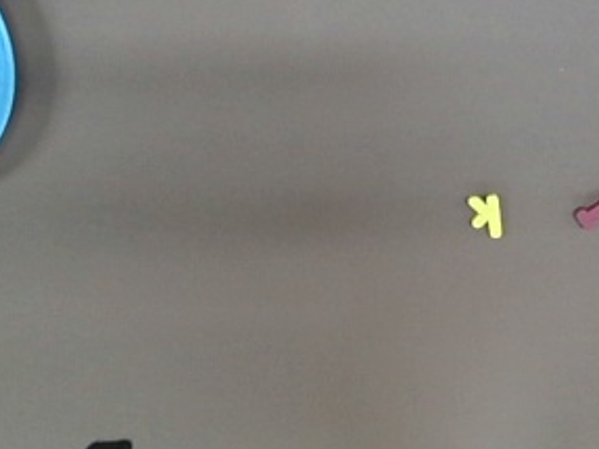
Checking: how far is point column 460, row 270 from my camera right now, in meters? 0.603 m
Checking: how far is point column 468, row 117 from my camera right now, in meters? 0.562 m
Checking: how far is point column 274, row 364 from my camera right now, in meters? 0.655 m
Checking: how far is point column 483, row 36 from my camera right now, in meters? 0.541 m
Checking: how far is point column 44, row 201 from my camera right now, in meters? 0.638 m
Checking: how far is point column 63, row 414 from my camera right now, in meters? 0.701 m
